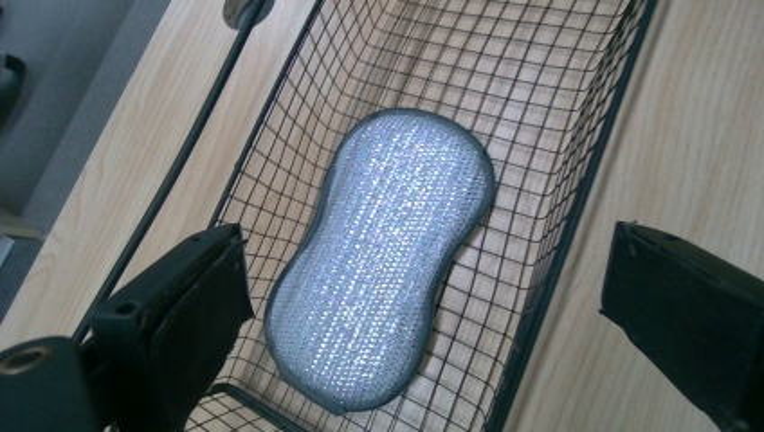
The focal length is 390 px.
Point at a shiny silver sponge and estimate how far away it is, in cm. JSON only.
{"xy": [409, 184], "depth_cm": 22.2}
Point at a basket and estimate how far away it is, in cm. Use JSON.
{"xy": [516, 67], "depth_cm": 23.9}
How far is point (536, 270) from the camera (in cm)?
21.0
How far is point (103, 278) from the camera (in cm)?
30.1
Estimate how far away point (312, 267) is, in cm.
22.6
